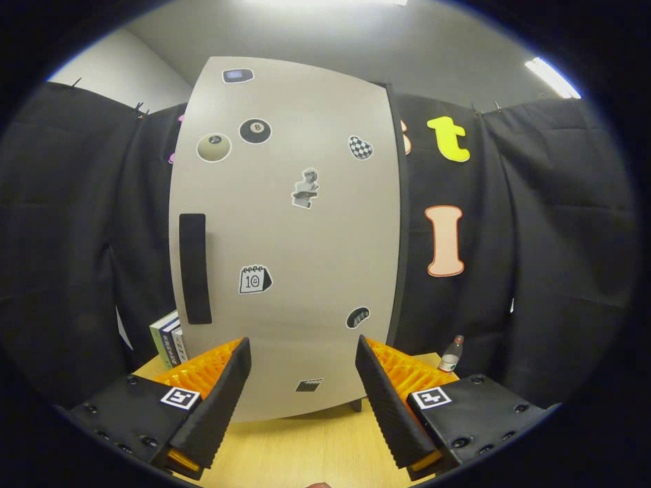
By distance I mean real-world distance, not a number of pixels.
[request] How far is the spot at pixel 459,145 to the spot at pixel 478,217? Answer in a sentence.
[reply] The actual distance between the spot at pixel 459,145 and the spot at pixel 478,217 is close to 33.2 cm.
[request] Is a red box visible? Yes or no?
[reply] no
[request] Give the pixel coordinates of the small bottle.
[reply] 450,354
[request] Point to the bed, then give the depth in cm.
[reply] I can't find the bed in this picture.
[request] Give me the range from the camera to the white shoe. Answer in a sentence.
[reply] I can't see the white shoe here.
